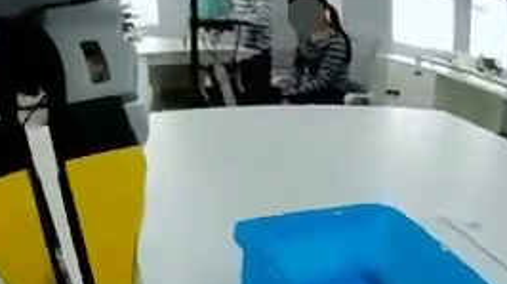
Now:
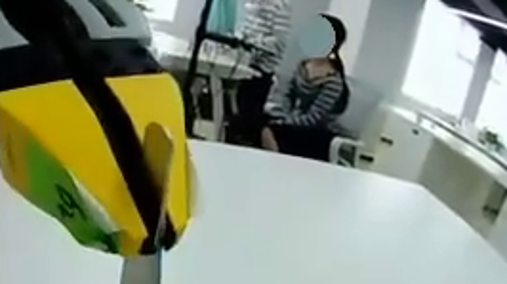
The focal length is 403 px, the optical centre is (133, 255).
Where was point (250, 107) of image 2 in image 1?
[258, 85]
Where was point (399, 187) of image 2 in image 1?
[424, 115]
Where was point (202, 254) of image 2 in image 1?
[288, 186]
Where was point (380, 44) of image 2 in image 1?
out of view
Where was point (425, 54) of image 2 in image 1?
out of view
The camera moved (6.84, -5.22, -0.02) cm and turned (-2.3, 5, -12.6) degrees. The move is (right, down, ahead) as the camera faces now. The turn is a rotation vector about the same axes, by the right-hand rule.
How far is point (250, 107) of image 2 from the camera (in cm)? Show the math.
In image 1: (258, 85)
Lens distortion: too large to triangulate
Estimated depth ~ 211.8 cm
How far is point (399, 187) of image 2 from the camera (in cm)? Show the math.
In image 1: (424, 115)
Lens distortion: too large to triangulate
Estimated depth ~ 74.7 cm
